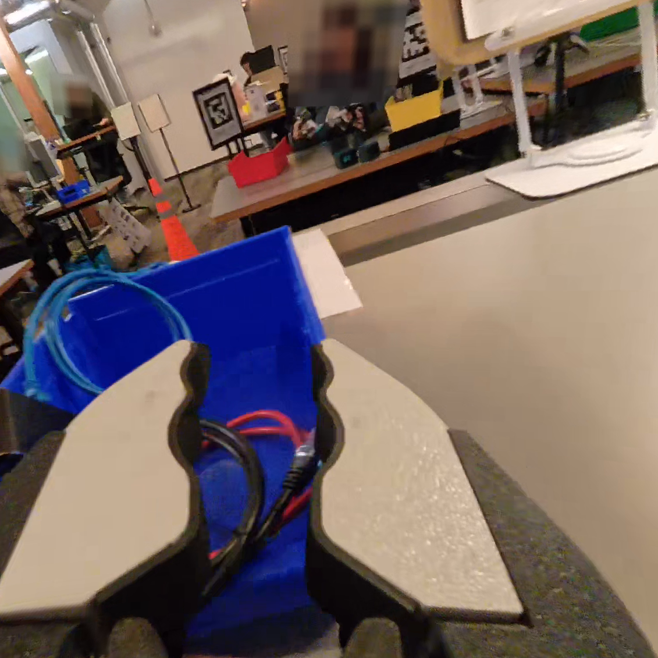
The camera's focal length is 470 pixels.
Looking through the camera, pixel (207,91) is about 8.8 feet away.
Looking through the camera, pixel (49,272) is about 12.6 feet away.
Looking through the camera, pixel (154,266) is about 1.4 feet away.
Looking through the camera, pixel (317,197) is about 6.3 feet away.
Looking through the camera, pixel (242,158) is about 6.7 feet away.
Looking through the camera, pixel (653,81) is about 2.2 feet away.
